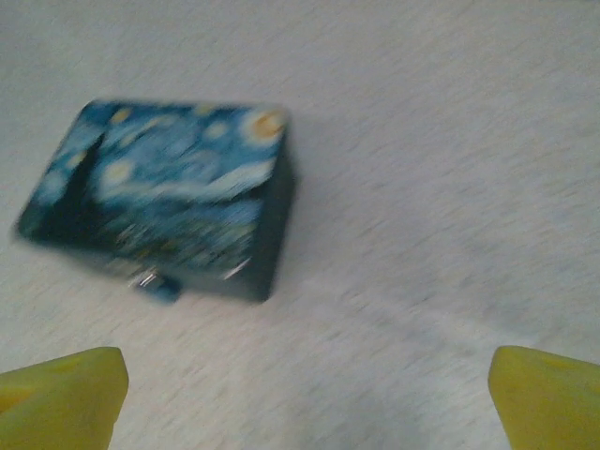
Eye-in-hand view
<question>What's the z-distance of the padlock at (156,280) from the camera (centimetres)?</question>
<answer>roughly 26.0 centimetres</answer>
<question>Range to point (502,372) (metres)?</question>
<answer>roughly 0.088 metres</answer>
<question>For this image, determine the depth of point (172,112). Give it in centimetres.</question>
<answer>roughly 27.6 centimetres</answer>
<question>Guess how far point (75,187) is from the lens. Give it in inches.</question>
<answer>roughly 10.1 inches</answer>
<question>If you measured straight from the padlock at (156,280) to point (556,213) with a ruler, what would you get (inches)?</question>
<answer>roughly 11.9 inches</answer>
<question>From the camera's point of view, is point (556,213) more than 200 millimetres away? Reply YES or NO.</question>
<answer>YES</answer>
